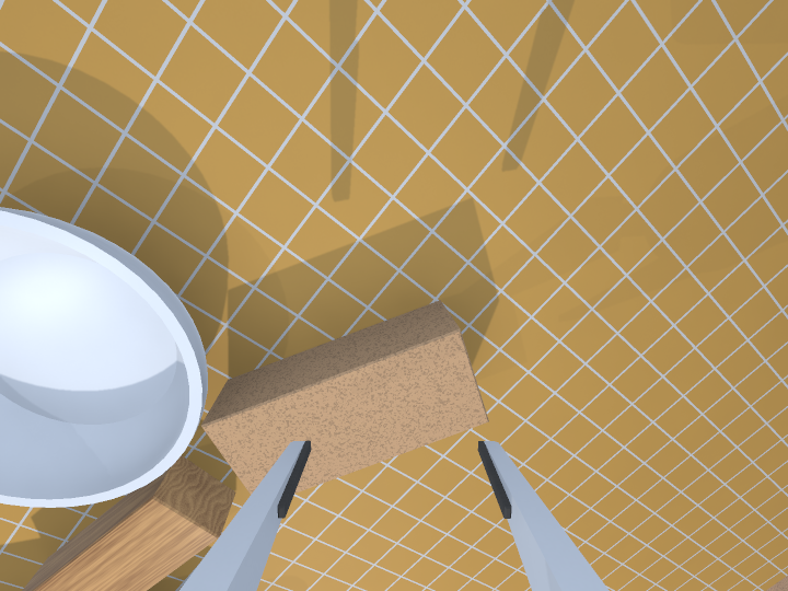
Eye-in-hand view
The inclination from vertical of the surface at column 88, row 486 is 7°.
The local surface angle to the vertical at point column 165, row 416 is 46°.
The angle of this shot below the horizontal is 69°.
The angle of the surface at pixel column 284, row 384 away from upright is 0°.
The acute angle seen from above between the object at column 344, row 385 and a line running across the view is 20°.
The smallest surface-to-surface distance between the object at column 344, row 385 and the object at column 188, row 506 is 3.6 cm.
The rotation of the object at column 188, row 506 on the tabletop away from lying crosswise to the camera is 38°.
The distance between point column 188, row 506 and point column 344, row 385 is 10.9 cm.
